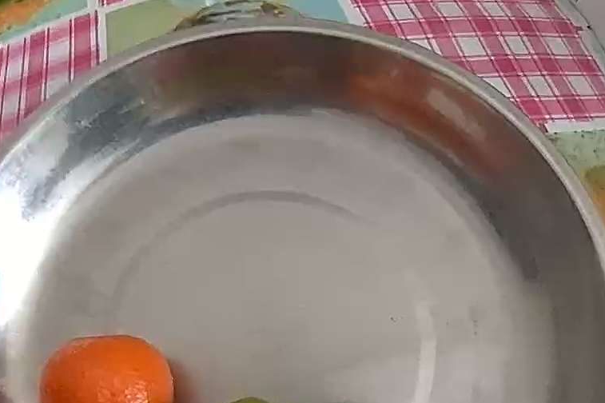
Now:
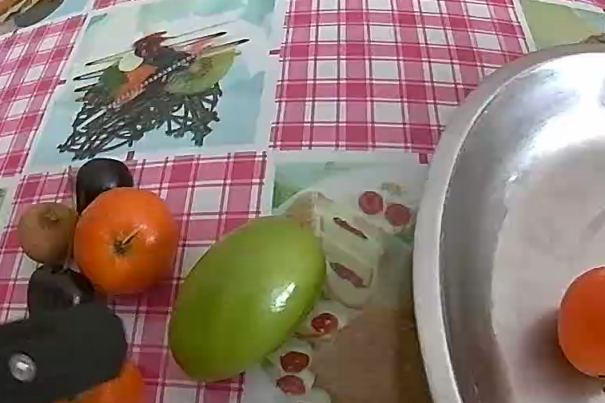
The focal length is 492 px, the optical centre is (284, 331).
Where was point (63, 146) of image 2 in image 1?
out of view
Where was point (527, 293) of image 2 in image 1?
hidden
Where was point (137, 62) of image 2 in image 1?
out of view
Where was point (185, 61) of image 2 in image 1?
out of view
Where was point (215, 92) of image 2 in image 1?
out of view
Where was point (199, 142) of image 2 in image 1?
out of view
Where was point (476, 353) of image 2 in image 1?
out of view
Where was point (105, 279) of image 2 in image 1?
out of view
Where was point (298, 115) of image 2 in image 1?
out of view
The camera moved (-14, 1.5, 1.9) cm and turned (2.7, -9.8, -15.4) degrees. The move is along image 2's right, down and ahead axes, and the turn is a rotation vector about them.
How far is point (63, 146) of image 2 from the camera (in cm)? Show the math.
Same point in image 1: out of view, so can't triangulate
Depth by eye ≈ 20.9 cm
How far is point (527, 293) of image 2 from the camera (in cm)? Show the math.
Same point in image 1: hidden, so can't triangulate
Depth by eye ≈ 15.7 cm
